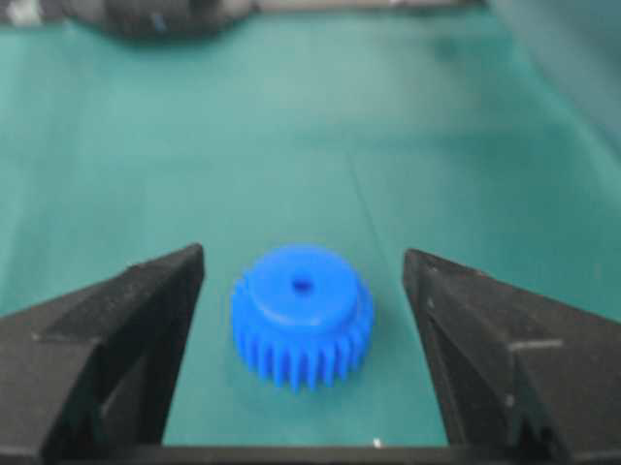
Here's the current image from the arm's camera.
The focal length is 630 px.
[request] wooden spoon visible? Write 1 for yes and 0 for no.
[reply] 0
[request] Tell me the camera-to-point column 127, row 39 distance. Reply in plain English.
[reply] From the lens, point column 127, row 39 is about 61.3cm away.
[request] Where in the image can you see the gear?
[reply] column 302, row 315
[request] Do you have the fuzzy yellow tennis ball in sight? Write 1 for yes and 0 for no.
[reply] 0
